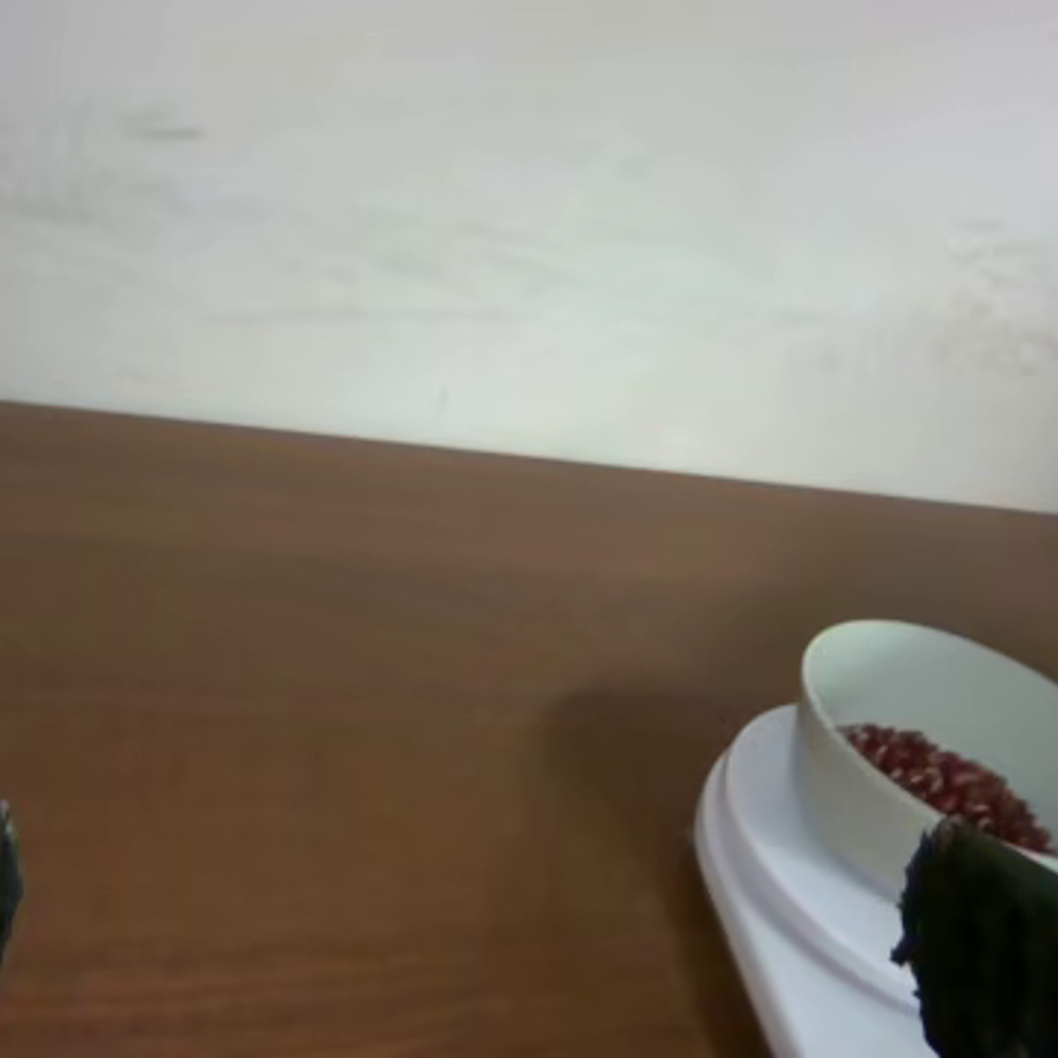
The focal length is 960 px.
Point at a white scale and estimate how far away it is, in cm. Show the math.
Location: (812, 927)
Edge pixels: (728, 931), (859, 880)
Size in pixels = √((859 - 728)² + (931 - 880)²) = 141 px
Actual size ≈ 4.6 cm
Distance from the camera = focal length × actual size / size in pixels = 960 × 4.6 / 141 = 31.3 cm
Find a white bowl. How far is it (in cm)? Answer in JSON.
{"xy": [897, 674], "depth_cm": 37.9}
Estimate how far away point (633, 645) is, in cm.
48.4
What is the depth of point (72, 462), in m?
0.525
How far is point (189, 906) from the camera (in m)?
0.301
